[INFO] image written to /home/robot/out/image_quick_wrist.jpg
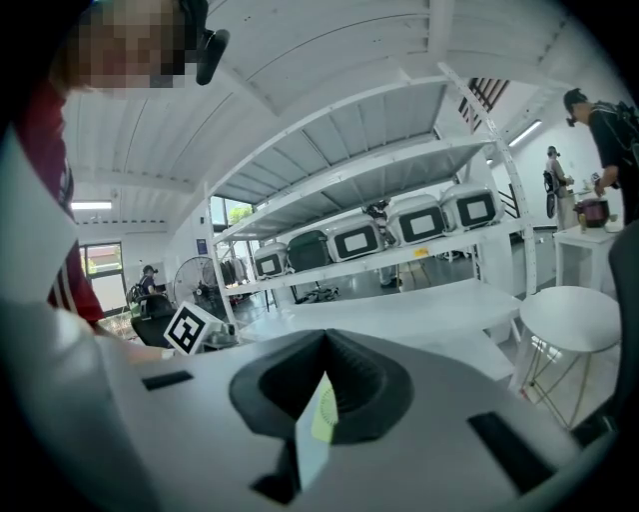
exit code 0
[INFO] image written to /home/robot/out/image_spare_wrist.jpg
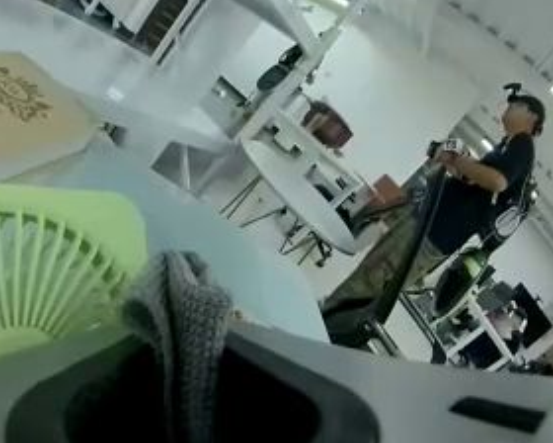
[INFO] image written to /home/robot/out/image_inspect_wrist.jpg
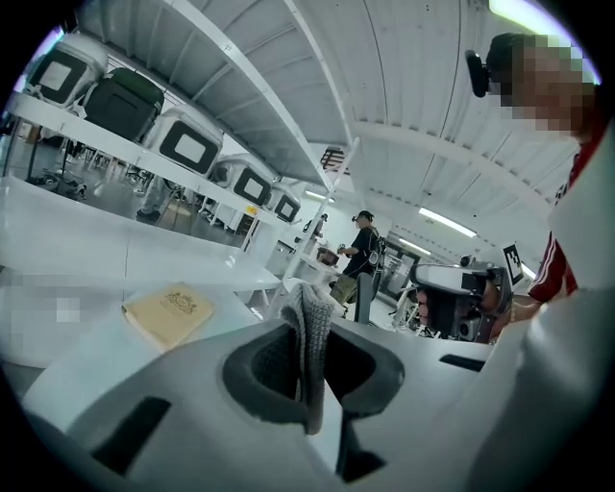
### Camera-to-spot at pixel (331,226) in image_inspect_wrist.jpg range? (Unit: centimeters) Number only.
495.7

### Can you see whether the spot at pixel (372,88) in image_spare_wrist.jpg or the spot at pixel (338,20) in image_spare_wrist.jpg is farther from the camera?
spot at pixel (372,88) in image_spare_wrist.jpg

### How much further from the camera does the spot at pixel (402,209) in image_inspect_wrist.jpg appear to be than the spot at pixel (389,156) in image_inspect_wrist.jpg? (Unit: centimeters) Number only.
124.8

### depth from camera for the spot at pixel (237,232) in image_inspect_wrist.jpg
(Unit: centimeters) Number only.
360.5

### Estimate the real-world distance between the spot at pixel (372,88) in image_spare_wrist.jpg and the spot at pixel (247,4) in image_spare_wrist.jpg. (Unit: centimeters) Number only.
400.8

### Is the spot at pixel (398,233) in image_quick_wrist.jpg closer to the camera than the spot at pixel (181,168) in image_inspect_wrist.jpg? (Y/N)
N

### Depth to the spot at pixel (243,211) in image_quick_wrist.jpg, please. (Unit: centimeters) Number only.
481.6

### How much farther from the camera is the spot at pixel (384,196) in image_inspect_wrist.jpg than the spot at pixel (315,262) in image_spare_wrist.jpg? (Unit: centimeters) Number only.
72.2

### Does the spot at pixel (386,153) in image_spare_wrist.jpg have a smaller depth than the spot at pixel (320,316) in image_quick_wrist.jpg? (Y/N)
N

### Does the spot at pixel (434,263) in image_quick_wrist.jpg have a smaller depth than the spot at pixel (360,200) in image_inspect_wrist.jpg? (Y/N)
Y

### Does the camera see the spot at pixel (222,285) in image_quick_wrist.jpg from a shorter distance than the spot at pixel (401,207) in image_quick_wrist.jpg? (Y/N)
N

